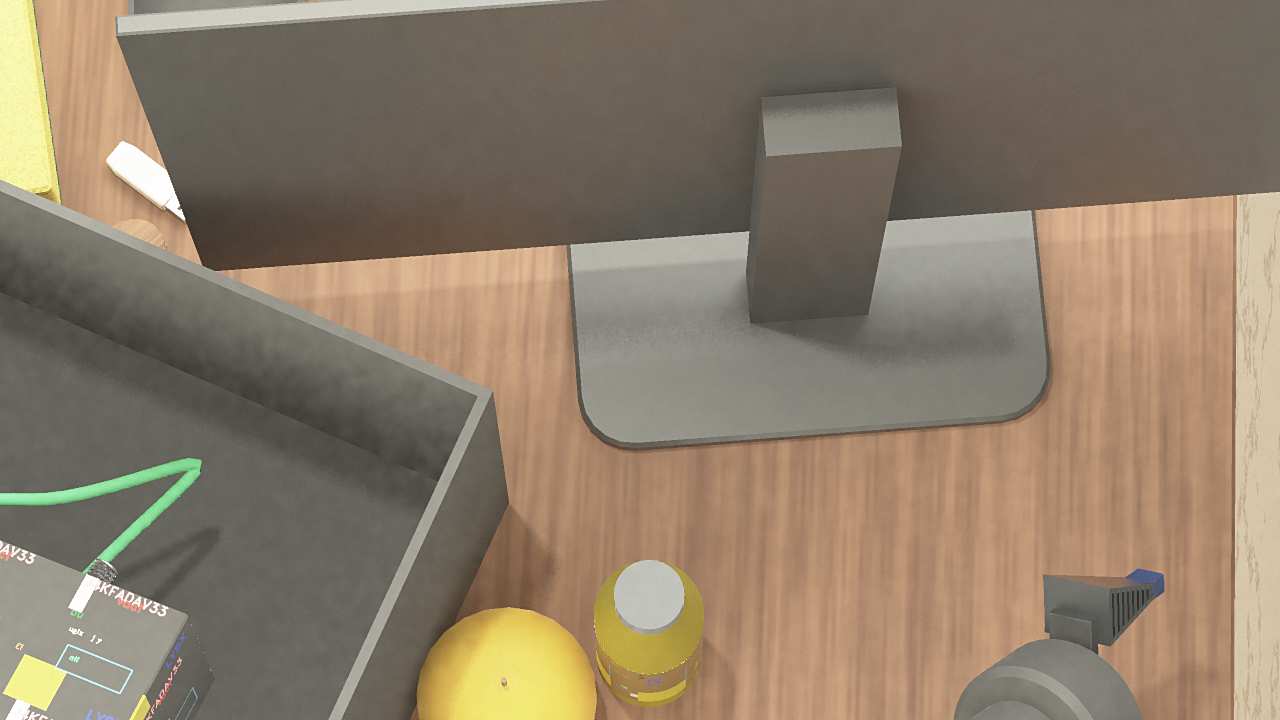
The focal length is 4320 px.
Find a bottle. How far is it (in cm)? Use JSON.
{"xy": [648, 632], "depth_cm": 184.0}
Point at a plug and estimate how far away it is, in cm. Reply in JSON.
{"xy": [145, 177], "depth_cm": 202.4}
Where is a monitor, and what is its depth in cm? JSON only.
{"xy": [720, 175], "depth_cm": 186.0}
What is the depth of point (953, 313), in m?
2.008
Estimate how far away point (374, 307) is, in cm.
201.9
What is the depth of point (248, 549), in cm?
198.8
